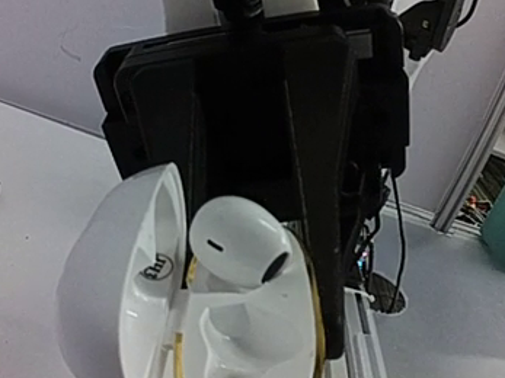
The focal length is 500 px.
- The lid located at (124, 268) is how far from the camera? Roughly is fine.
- 7 cm
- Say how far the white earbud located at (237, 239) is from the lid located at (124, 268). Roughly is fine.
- 2 cm
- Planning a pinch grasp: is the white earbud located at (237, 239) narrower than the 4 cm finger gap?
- yes
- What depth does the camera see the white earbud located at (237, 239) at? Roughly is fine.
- 8 cm
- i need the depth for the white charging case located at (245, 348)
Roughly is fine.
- 7 cm
